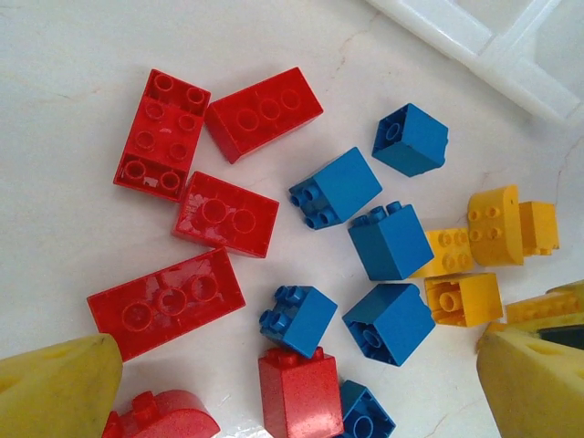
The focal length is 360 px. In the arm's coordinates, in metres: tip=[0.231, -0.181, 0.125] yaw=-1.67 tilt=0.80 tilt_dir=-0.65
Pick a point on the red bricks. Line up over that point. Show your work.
Red bricks: pixel (166, 301)
Going straight down, the gripper lands at: (211, 327)
Offset right in the image ≈ -0.021 m
Offset up in the image ≈ 0.013 m
Image right, in the arm's axes = (cos(yaw), sin(yaw)) = (cos(-1.67), sin(-1.67)) = (-0.099, -0.995)
Image up, in the arm's axes = (-sin(yaw), cos(yaw)) = (0.995, -0.099)
Move = offset right × image right + offset up × image up = -0.021 × (-0.099, -0.995) + 0.013 × (0.995, -0.099) = (0.015, 0.020) m
New position = tip + move = (0.231, -0.181) + (0.015, 0.020) = (0.246, -0.161) m
Distance to move = √(0.015² + 0.020²) = 0.025 m
Lined up before the move (within 0.02 m)? 0.025 ≥ 0.02, so no
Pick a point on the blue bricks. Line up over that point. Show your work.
Blue bricks: pixel (391, 240)
Going straight down, the gripper lands at: (211, 327)
Offset right in the image ≈ 0.104 m
Offset up in the image ≈ 0.046 m
Image right, in the arm's axes = (cos(yaw), sin(yaw)) = (cos(-1.67), sin(-1.67)) = (-0.099, -0.995)
Image up, in the arm's axes = (-sin(yaw), cos(yaw)) = (0.995, -0.099)
Move = offset right × image right + offset up × image up = 0.104 × (-0.099, -0.995) + 0.046 × (0.995, -0.099) = (0.035, -0.108) m
New position = tip + move = (0.231, -0.181) + (0.035, -0.108) = (0.266, -0.289) m
Distance to move = √(0.035² + (-0.108)²) = 0.114 m
Lined up before the move (within 0.02 m)? 0.114 ≥ 0.02, so no
